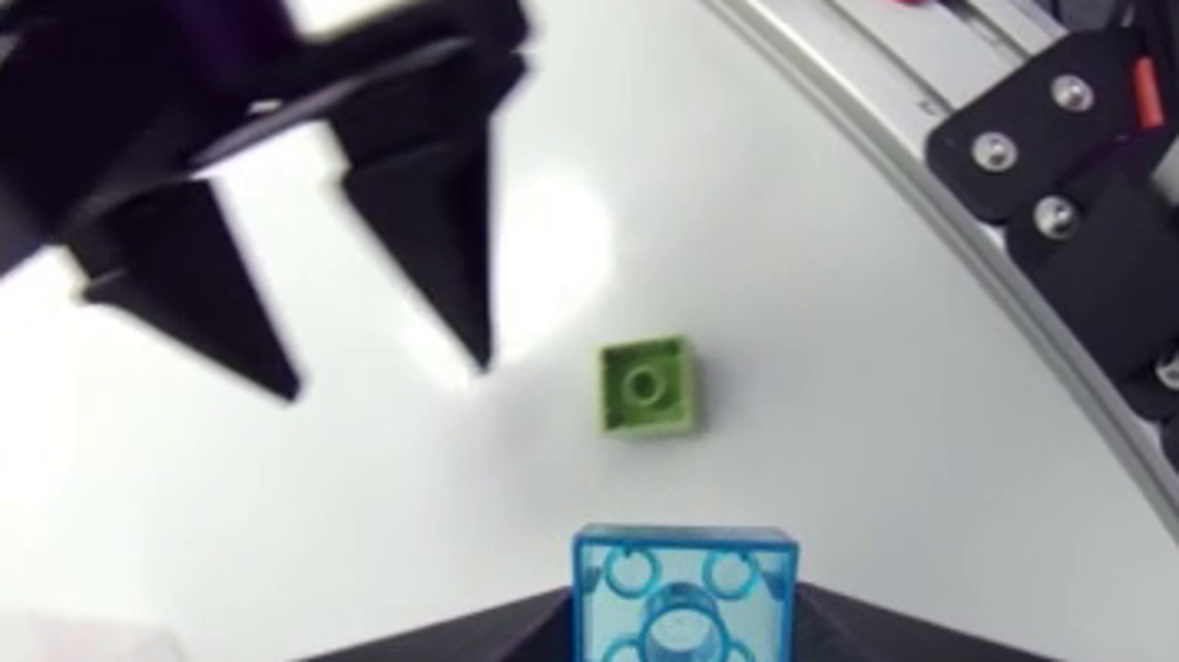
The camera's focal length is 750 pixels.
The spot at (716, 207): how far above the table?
Approximately 0.0 in.
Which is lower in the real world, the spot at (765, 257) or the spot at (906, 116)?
The spot at (765, 257).
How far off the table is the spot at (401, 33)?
Approximately 6.5 in.
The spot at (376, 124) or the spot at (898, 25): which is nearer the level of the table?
The spot at (898, 25).
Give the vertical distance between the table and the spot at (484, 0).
Approximately 6.5 in.
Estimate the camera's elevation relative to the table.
Approximately 10.5 in.
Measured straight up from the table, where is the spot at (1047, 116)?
Approximately 1.8 in.
